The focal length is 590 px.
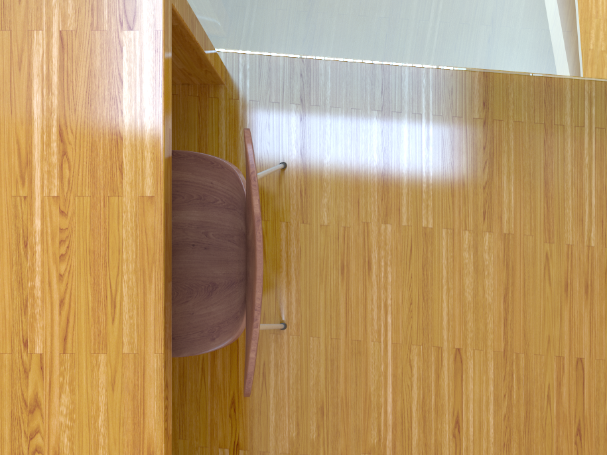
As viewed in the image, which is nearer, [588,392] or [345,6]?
[345,6]

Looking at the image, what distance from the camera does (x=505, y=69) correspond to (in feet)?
4.76

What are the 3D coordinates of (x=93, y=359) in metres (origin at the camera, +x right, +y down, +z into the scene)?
(-0.32, 0.20, 0.91)

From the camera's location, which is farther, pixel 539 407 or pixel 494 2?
pixel 539 407

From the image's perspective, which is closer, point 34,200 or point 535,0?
point 34,200

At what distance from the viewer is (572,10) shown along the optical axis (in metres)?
1.05

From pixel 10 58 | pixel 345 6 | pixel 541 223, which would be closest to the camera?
pixel 10 58

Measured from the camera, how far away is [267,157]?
1506 mm

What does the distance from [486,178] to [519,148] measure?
0.11m

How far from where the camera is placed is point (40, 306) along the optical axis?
91 cm

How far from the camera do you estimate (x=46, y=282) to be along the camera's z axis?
91 centimetres

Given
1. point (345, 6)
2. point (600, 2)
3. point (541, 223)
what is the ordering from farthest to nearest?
point (541, 223)
point (345, 6)
point (600, 2)

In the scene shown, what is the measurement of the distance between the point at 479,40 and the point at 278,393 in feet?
3.19

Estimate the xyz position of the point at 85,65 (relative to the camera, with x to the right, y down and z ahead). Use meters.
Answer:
(-0.33, -0.25, 0.91)

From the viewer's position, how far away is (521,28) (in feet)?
3.80

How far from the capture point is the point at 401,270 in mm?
1499

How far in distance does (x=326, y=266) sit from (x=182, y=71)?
589 mm

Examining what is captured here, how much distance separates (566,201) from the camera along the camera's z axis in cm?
149

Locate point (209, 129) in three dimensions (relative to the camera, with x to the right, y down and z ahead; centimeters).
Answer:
(-24, -25, 151)

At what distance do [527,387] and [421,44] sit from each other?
2.93 ft

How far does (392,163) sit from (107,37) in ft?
2.63

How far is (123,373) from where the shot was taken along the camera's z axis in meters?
0.91

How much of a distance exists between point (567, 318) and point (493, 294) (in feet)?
0.65
